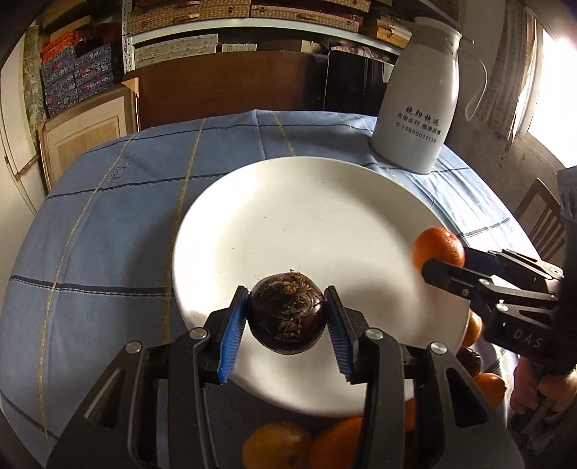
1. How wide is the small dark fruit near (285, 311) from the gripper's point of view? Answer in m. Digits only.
0.037
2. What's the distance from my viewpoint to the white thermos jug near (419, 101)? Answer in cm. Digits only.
25.7
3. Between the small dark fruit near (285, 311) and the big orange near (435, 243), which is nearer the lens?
small dark fruit
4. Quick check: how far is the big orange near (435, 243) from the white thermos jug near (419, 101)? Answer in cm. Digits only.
27.6
